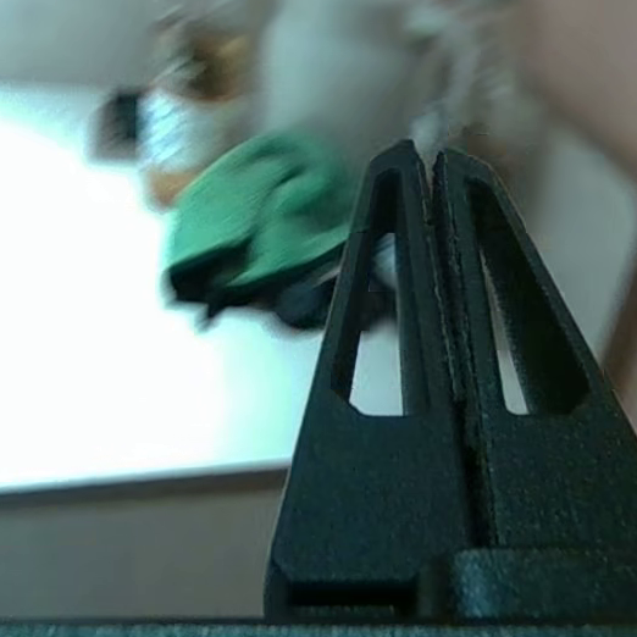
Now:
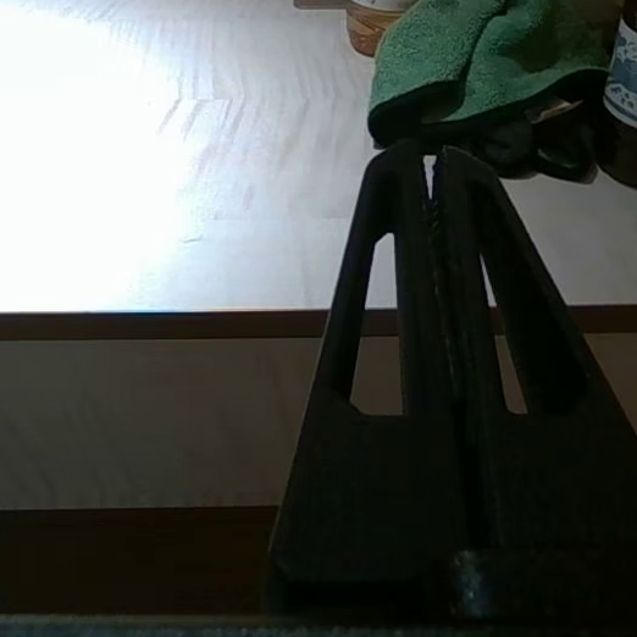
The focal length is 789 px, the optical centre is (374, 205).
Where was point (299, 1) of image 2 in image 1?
[95, 155]
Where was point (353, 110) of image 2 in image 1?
[150, 267]
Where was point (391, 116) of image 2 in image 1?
[186, 273]
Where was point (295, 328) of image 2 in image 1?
[86, 494]
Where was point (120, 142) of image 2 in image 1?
out of view
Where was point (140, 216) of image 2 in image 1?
out of view
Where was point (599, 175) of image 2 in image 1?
[382, 327]
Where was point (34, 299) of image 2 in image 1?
out of view
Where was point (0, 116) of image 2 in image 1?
out of view
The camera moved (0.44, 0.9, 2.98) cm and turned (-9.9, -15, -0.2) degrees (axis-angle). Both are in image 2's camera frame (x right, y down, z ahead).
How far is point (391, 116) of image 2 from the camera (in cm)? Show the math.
Match in image 1: (186, 273)
Lens distortion: small
Corrected for the turn = (186, 273) rotated by (9.9, 15, 0.2) degrees = (396, 135)
Shift in y = 135 - 116 = 19 px
Pixels from centre = 135 - 205 = -70 px
Depth = (focal length × move down - pixels from centre × move ahead) / shift = (789 × 0.9 - (-70) × 2.98) / 19 = (710.1 - (-208.6)) / 19 = 918.7 / 19 = 48.4 cm
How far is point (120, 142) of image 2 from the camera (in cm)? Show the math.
Match in image 1: out of view, so can't triangulate
Depth by eye ≈ 48.8 cm
